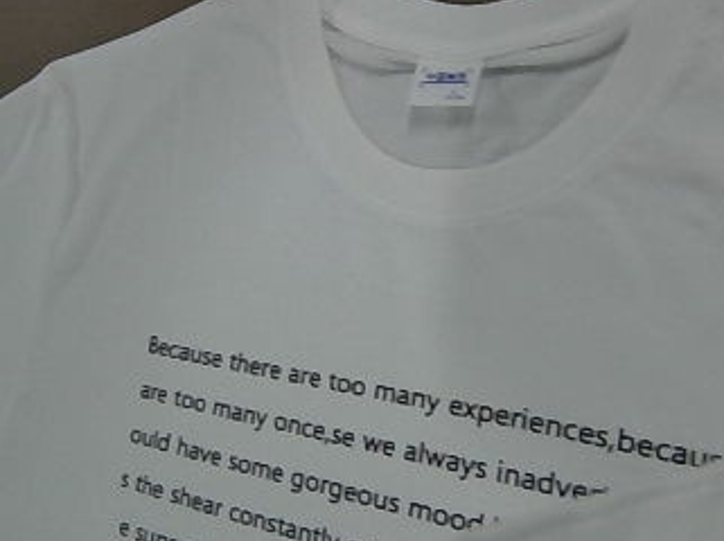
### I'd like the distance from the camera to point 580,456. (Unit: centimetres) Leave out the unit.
42.1

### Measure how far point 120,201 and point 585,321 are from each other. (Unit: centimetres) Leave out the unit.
25.2

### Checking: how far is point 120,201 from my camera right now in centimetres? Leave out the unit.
54.3

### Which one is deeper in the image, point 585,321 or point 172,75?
point 172,75

